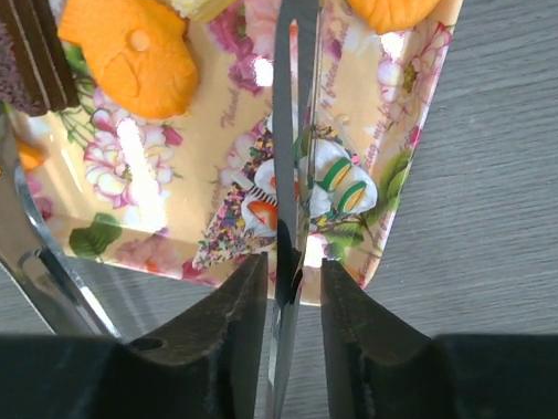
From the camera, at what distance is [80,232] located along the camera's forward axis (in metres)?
0.184

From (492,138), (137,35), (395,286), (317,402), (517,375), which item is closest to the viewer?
(517,375)

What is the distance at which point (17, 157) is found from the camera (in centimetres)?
16.7

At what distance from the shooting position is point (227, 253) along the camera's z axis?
156mm

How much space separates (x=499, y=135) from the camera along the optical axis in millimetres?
167

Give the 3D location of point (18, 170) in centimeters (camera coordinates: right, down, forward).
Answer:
(-9.8, -1.5, 16.7)

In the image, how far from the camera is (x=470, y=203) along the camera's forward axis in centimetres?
17.7

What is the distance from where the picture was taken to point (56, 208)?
188 millimetres

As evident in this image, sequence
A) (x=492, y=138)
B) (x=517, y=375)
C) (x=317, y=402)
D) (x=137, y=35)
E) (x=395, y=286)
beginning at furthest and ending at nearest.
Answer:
1. (x=317, y=402)
2. (x=395, y=286)
3. (x=492, y=138)
4. (x=137, y=35)
5. (x=517, y=375)

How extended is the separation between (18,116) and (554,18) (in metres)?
0.207

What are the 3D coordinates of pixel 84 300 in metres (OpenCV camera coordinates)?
(-0.079, 0.037, 0.179)

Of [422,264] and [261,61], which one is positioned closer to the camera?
[261,61]

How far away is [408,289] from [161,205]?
114 millimetres

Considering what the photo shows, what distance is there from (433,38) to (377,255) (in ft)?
0.266

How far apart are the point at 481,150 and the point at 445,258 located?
4.8 cm

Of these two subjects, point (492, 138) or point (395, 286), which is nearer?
point (492, 138)

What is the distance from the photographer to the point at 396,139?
161mm

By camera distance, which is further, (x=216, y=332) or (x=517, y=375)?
(x=216, y=332)

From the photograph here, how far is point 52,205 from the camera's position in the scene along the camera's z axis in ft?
0.614

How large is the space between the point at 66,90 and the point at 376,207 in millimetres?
124

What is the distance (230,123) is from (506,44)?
0.353 feet

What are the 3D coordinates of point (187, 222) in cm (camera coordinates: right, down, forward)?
(-3.9, 0.6, 18.5)

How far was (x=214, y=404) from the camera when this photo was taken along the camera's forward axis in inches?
2.63
